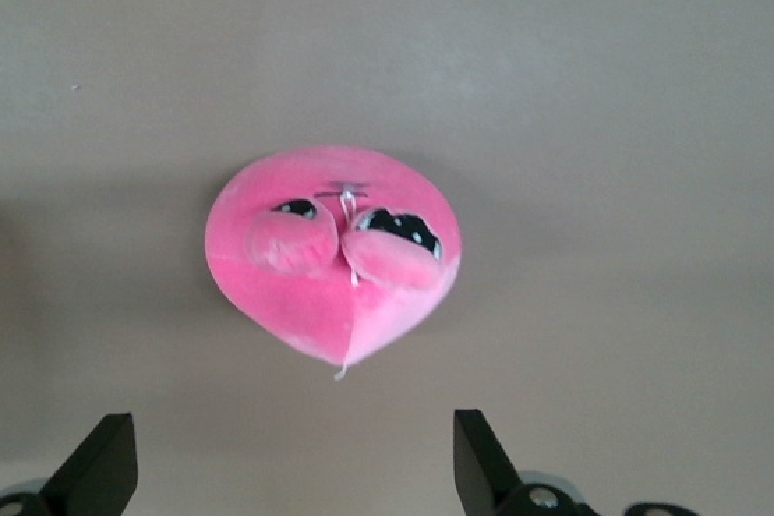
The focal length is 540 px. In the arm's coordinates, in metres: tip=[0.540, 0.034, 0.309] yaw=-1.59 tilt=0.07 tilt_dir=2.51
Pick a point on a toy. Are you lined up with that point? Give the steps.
Toy: at (332, 241)
Spot straight below the gripper: (320, 278)
Offset right in the picture ≈ 0.008 m
Offset up in the picture ≈ 0.027 m
Picture right, in the arm's axes = (cos(yaw), sin(yaw)) = (cos(-1.59), sin(-1.59)) = (-0.019, -1.000)
Picture up, in the arm's axes = (-sin(yaw), cos(yaw)) = (1.000, -0.019)
Move = offset right · picture right + offset up · picture up = 0.008 · (-0.019, -1.000) + 0.027 · (1.000, -0.019) = (0.027, -0.009) m
Goal = tip + move = (0.540, 0.034) + (0.027, -0.009) = (0.567, 0.025) m
Distance to move = √(0.027² + (-0.009)²) = 0.028 m
Lined up (within 0.02 m)? 0.028 ≥ 0.02, so no
